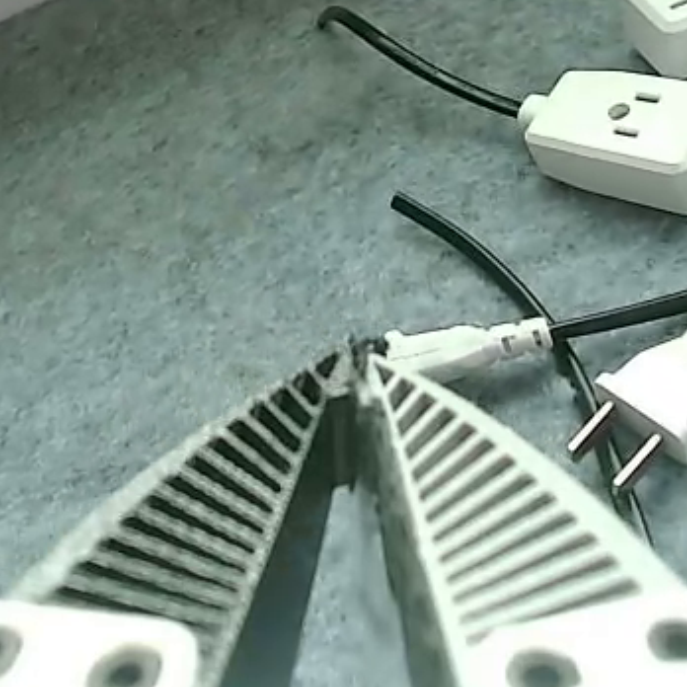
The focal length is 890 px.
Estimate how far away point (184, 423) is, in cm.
24.9
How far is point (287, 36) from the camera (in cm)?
35.4
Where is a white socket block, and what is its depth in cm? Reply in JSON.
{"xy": [630, 137], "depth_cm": 22.4}
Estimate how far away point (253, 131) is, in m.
0.323
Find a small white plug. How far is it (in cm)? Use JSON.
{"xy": [660, 395], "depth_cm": 18.6}
